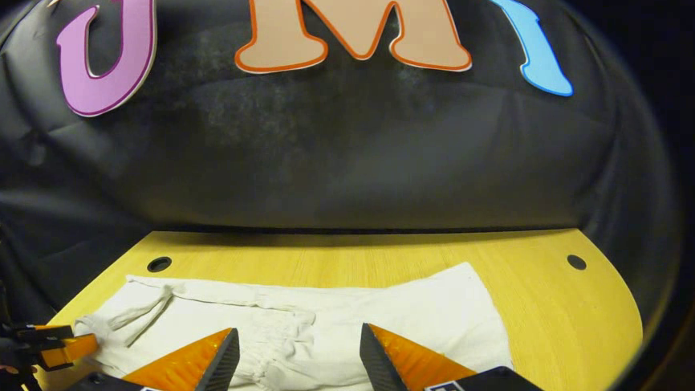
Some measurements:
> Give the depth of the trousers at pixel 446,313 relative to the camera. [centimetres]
The camera is 26.8 centimetres from the trousers at pixel 446,313.
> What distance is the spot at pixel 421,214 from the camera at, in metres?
Estimated at 0.393 metres.
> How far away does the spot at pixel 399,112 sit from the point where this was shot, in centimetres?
30.8 centimetres, roughly.
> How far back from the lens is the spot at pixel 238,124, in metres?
Depth: 0.289 metres.
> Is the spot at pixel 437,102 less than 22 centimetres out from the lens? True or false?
false
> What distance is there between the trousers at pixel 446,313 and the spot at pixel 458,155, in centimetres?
About 23.7 centimetres apart.
